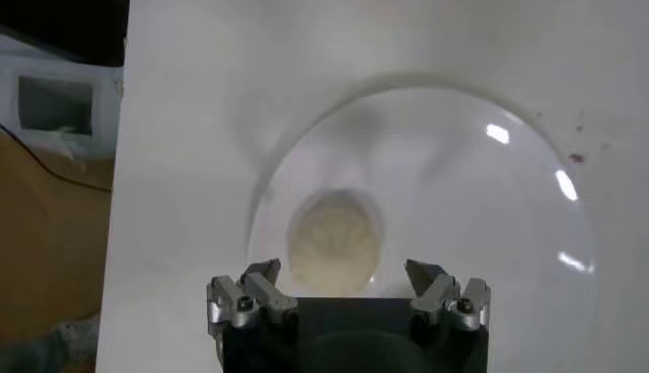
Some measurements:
distance from point (x=438, y=57) to the plate located at (x=488, y=223) in metres? Answer: My estimate is 0.166m.
What depth does the camera see point (x=152, y=35) at in metres? Answer: I'd say 0.305m.
So how far away from us is point (x=307, y=84) in this picture in metres? Answer: It's 0.312m away.
In this picture, how far from the camera is point (x=544, y=67) in metres? Answer: Approximately 0.323m.
What is the depth value of the plate located at (x=488, y=223) in metres? Answer: That's 0.317m.
